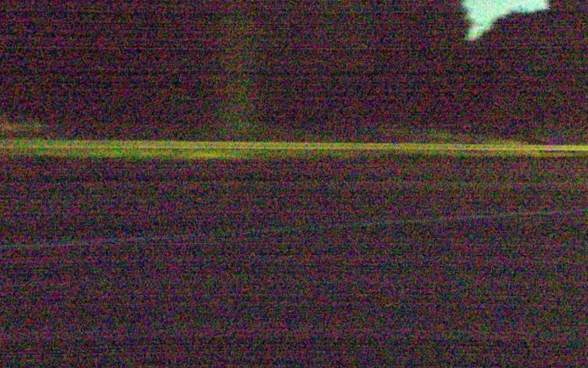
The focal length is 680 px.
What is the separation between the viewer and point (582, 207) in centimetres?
1350

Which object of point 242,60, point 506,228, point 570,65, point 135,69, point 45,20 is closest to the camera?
point 506,228

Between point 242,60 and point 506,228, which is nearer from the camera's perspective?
point 506,228

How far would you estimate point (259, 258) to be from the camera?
7.70m

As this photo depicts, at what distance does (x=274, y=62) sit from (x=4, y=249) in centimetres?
4857

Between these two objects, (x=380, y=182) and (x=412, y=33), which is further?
(x=412, y=33)

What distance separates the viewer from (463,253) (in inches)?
328

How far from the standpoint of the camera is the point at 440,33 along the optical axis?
240 feet

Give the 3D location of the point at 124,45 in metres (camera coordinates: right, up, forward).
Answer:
(-12.80, 10.03, 50.65)

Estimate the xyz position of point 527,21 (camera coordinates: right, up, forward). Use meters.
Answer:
(25.14, 16.78, 72.00)

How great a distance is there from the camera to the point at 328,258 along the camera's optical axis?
25.8 feet

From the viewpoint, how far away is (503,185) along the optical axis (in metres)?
14.1

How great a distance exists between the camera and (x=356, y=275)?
6.90 m

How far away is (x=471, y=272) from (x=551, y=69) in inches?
2771

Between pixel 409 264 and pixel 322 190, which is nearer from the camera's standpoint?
pixel 409 264

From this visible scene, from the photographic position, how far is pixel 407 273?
704 cm

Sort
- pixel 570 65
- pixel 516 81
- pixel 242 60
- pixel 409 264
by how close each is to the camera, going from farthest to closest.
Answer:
pixel 570 65, pixel 516 81, pixel 242 60, pixel 409 264

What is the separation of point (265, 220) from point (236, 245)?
2.16 meters

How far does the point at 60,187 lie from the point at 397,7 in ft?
241

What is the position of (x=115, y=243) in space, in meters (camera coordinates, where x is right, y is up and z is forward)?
(-2.17, -0.69, 8.27)

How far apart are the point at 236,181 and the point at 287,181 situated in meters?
0.95

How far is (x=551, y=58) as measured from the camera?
74182 millimetres

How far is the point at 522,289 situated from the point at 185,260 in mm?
3489
